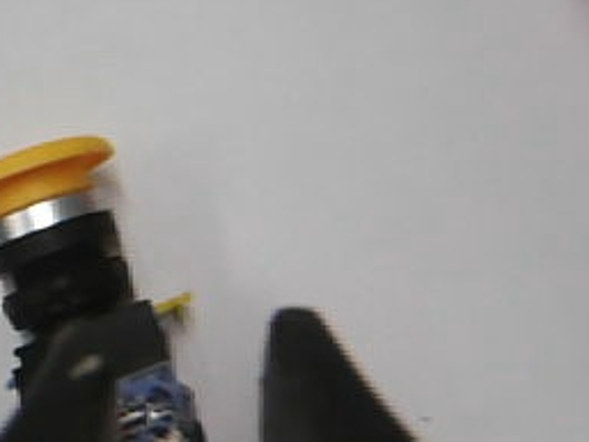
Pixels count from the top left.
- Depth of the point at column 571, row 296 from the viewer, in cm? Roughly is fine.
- Estimated at 27 cm.
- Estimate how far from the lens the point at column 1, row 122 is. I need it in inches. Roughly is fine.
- Depth: 10 in.
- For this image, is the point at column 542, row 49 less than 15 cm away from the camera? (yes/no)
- no
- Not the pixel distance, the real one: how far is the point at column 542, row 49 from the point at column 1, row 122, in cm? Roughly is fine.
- About 13 cm.
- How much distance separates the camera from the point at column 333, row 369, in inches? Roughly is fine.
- Roughly 4 in.
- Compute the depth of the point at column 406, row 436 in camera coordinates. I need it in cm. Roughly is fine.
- Estimated at 9 cm.
